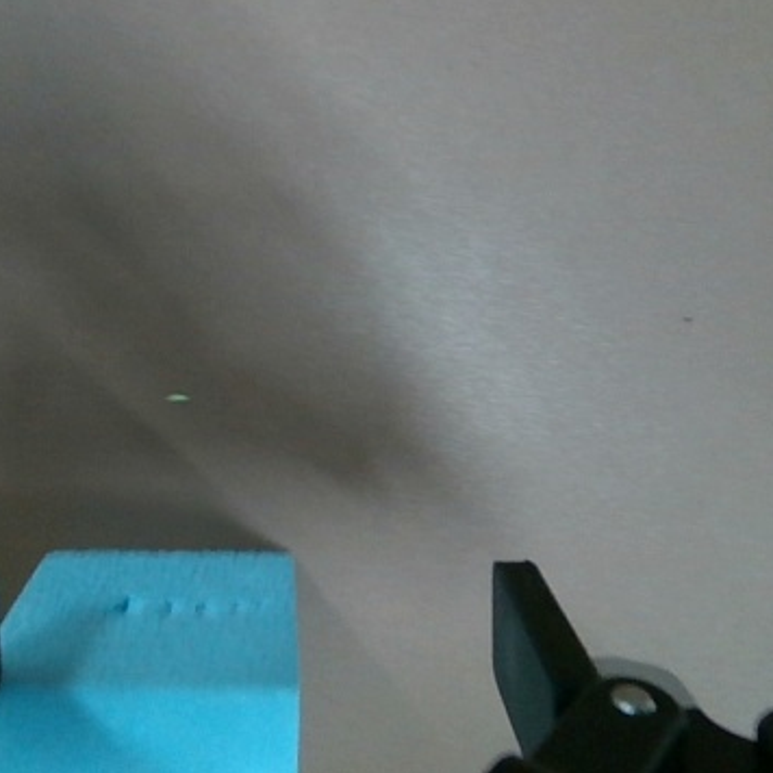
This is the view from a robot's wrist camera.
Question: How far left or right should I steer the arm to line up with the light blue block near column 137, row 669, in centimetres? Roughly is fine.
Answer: left: 2 cm

